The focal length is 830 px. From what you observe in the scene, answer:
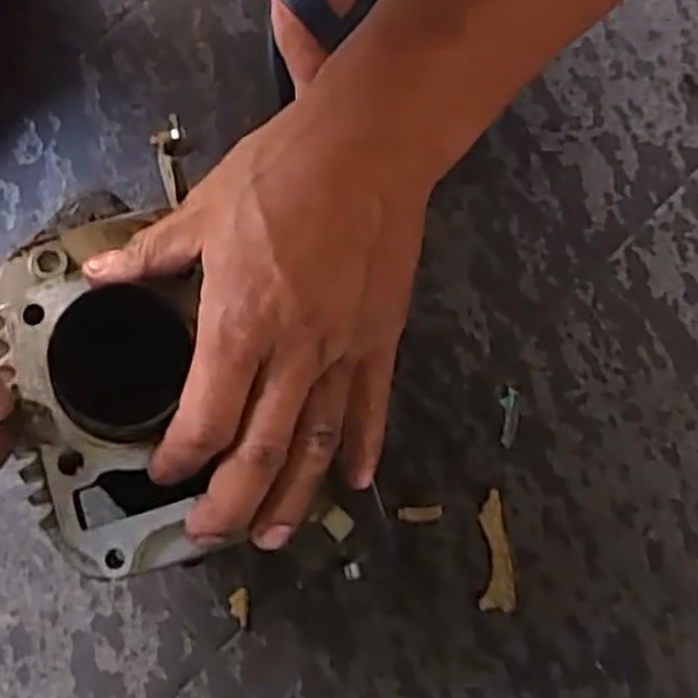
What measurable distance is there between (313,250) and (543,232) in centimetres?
24.0

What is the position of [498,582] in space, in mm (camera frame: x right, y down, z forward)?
(73, 118, 465)

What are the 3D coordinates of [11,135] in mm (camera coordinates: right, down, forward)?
(-196, -124, 448)

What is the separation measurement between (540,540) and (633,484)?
58mm

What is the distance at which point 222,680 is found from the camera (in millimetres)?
439

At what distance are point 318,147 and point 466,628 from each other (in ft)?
0.93

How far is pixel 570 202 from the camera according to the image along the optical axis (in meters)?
0.50

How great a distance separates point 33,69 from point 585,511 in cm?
39.5

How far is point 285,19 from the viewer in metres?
0.44

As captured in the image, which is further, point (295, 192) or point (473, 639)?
point (473, 639)

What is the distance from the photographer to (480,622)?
46.1cm

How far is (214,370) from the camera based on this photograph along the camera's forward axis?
11.48 inches

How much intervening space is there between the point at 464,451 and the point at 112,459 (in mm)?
213

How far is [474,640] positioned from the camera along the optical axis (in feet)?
1.51

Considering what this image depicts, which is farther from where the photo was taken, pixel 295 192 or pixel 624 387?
pixel 624 387

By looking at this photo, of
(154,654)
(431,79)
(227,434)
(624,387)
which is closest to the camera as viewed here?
(431,79)

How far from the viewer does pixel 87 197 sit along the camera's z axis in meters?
0.40

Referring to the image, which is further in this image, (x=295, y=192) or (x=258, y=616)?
(x=258, y=616)

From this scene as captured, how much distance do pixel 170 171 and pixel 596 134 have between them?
0.26 meters

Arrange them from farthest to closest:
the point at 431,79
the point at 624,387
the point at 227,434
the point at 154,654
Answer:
the point at 624,387 > the point at 154,654 > the point at 227,434 > the point at 431,79

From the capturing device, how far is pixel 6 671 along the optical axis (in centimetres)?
42.0

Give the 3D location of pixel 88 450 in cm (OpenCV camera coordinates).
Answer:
(-10.4, 4.0, 32.2)

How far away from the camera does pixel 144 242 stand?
0.32 meters
